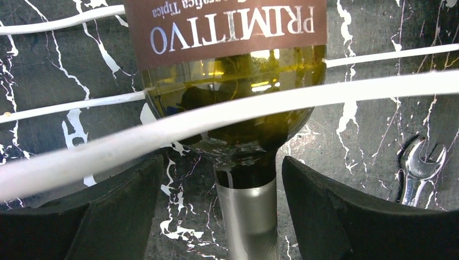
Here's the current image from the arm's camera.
<question>Could a small rightward step, from the camera's view, help line the gripper up with the metal spanner?</question>
<answer>Yes</answer>
<question>If the image gets a direction arrow showing which way the gripper must move to reach the metal spanner, does it point left or right?</question>
<answer>Right</answer>
